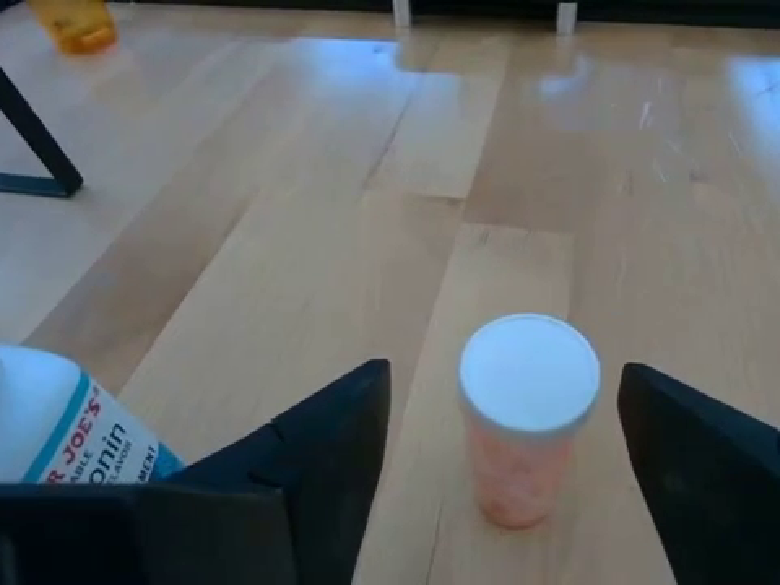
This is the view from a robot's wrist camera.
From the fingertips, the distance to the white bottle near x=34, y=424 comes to 89 mm.
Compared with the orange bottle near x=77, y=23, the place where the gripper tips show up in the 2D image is lower.
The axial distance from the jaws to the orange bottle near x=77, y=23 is 272 mm.
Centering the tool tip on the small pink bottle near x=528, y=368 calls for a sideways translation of 3 mm to the right.
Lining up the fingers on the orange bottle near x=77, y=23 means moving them 254 mm to the left and 106 mm up.
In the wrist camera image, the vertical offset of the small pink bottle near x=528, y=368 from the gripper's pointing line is 8 mm up.
